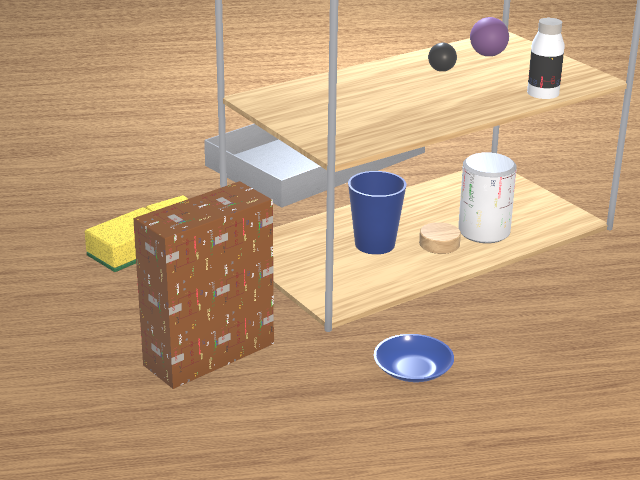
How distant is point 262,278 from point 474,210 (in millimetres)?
388

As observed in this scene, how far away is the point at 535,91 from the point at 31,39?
3.977 feet

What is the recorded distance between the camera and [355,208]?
1.712 meters

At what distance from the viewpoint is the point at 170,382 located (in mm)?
1467

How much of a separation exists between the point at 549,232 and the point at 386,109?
0.336m

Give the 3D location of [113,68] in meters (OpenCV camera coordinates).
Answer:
(-0.388, -0.322, 2.367)

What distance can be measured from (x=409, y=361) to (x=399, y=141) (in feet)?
0.880

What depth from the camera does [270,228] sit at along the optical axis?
1.473 meters

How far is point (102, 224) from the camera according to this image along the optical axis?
1.737 meters

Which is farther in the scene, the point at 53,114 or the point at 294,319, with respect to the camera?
the point at 53,114

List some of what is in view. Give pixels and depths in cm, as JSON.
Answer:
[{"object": "bottle", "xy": [546, 60], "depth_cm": 164.1}, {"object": "box", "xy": [205, 282], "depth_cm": 143.7}]

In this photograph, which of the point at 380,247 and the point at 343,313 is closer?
the point at 343,313

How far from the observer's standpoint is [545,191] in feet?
6.287

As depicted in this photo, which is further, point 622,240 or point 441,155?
point 441,155

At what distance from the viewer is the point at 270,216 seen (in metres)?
1.465

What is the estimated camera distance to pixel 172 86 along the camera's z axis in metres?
2.291

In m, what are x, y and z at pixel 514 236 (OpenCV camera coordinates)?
(0.276, -0.005, 1.789)

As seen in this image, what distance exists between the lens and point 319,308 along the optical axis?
161.4cm
